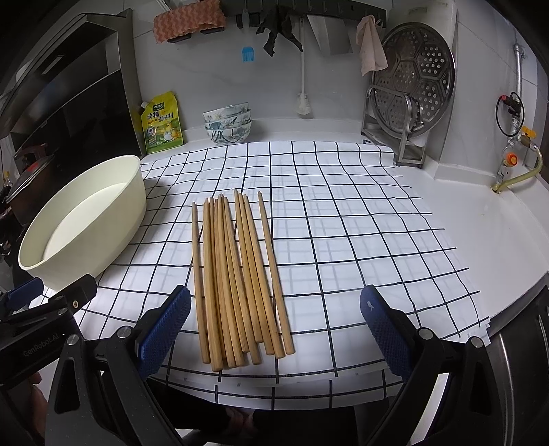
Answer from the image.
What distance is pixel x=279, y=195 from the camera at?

32.2 cm

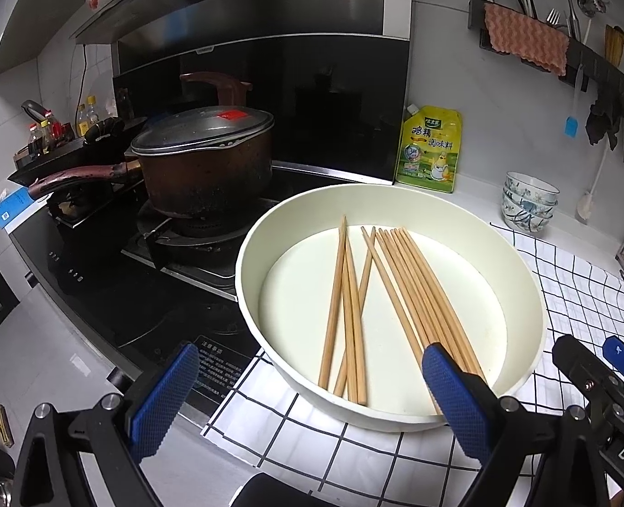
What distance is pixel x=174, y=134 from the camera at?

26.5 cm

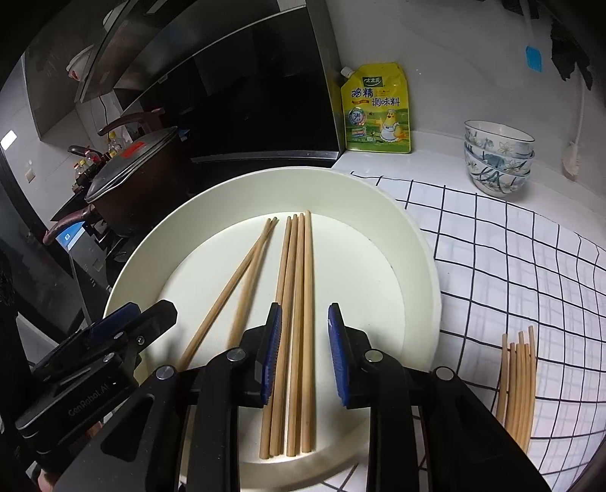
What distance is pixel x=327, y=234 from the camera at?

24.2 cm

